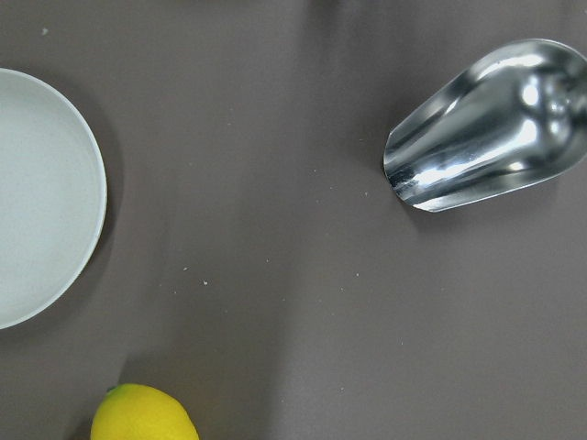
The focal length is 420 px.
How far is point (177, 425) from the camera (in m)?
0.29
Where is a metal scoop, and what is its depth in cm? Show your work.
Position in the image: (486, 124)
Endpoints: (470, 66), (510, 192)
Span in the image = sqrt((510 - 470)^2 + (192 - 66)^2) = 132 px
Physical span: about 9.5 cm
Distance from the camera = focal length * physical span / span in the image = 420 * 9.5 / 132 = 30.2 cm
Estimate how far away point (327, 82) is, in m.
0.34
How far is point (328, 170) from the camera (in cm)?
33.3
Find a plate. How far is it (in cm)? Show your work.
Position in the image: (37, 238)
Endpoints: (53, 88), (53, 302)
Span in the image = 302 - 88 = 214 px
Physical span: about 16.1 cm
Distance from the camera = focal length * physical span / span in the image = 420 * 16.1 / 214 = 31.6 cm
